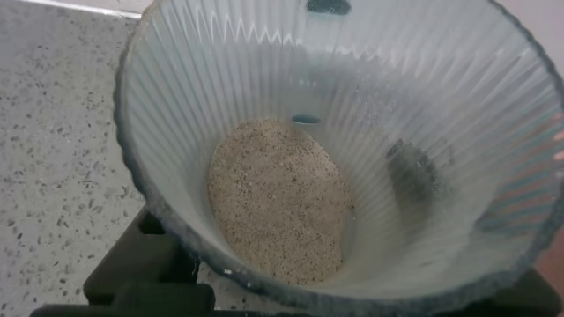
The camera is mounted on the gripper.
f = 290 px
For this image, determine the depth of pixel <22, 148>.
6.4 inches
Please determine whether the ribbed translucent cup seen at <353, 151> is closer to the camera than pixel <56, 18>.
yes
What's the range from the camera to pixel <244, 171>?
6.2 inches
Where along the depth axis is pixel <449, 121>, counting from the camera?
4.6 inches
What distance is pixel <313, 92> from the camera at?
6.0 inches
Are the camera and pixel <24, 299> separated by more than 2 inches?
yes
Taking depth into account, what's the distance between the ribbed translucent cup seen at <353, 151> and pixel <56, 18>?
9.1 inches
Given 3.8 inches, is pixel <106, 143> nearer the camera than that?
no
